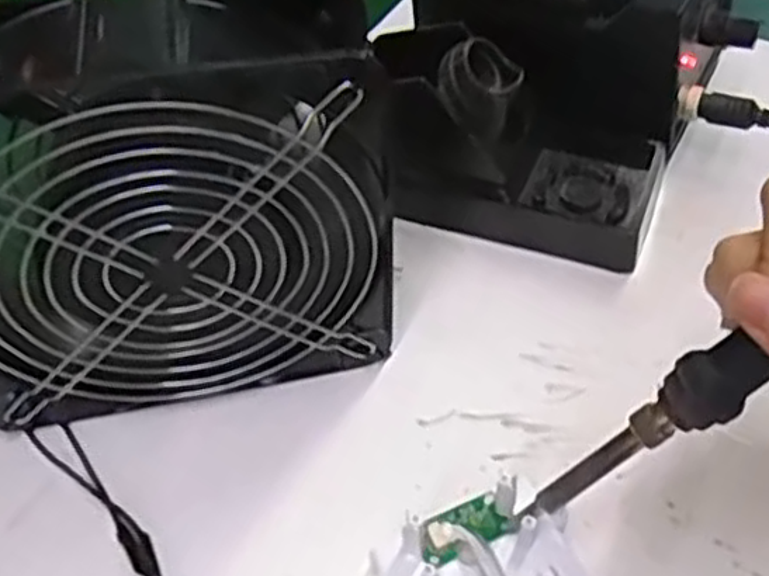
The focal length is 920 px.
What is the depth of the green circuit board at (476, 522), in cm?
30.3
